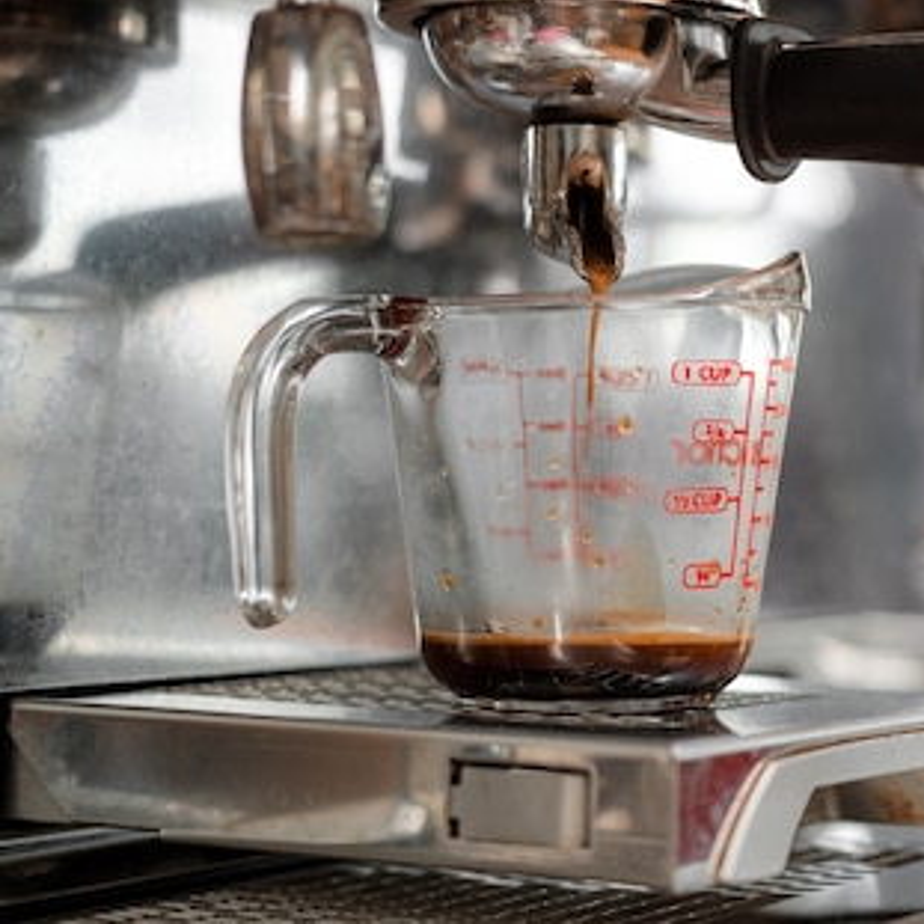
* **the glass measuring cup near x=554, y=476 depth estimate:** 75.1 centimetres
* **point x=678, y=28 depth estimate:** 77.1 centimetres
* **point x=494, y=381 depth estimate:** 75.4 centimetres
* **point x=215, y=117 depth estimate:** 82.8 centimetres
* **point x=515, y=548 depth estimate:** 75.1 centimetres
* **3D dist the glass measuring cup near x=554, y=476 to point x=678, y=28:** 9.6 centimetres
